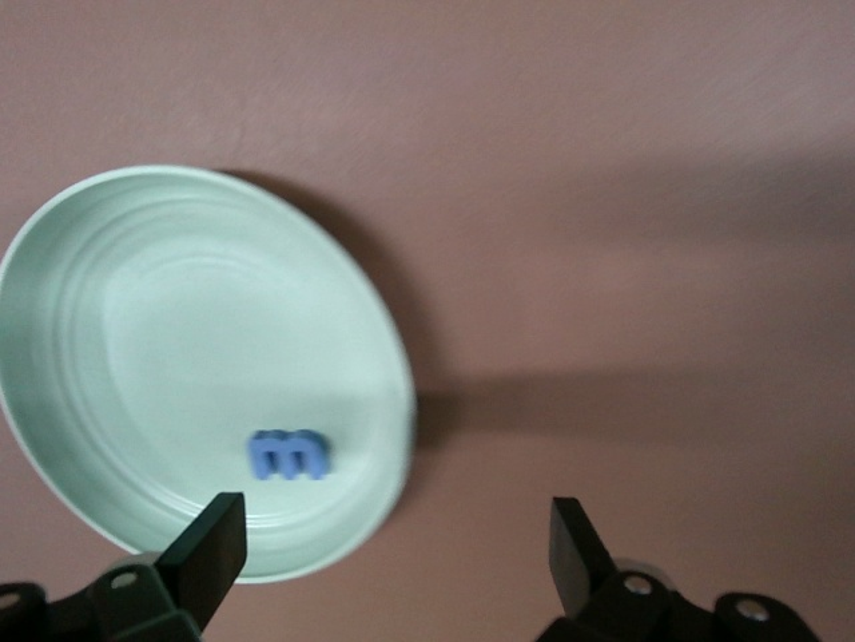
If the left and right halves of the photo were swapped, would the blue letter end up in the right half?
yes
Would the green plate at <134, 336> get closer to the centre if the camera's view shifted right?
no
